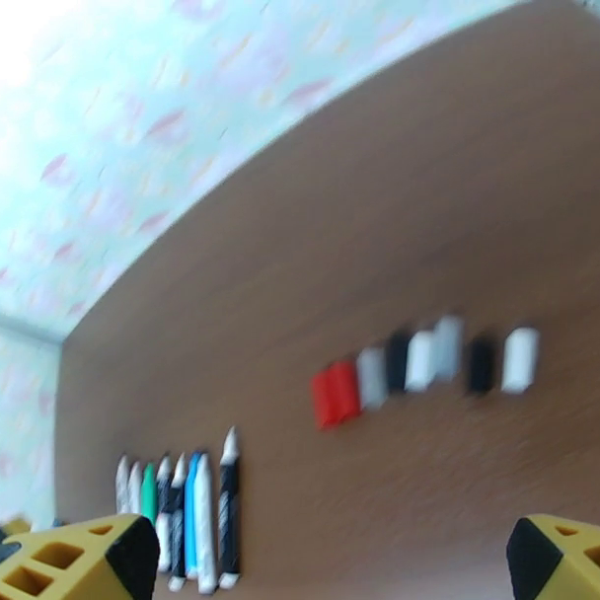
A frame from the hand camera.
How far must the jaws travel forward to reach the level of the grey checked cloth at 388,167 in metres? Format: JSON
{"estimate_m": null}
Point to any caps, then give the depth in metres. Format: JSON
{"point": [337, 396], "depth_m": 0.290}
